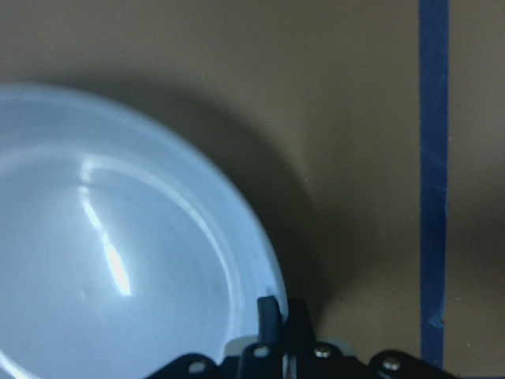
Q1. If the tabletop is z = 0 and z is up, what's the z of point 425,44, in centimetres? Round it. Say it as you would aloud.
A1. zero centimetres

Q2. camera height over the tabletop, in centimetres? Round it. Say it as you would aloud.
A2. fourteen centimetres

